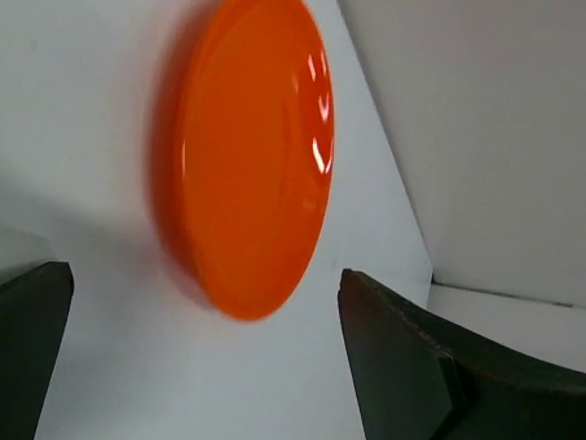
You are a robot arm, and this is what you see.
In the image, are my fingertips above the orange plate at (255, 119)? no
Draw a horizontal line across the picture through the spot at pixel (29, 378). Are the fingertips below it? no
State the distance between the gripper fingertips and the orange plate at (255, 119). approx. 10.8cm
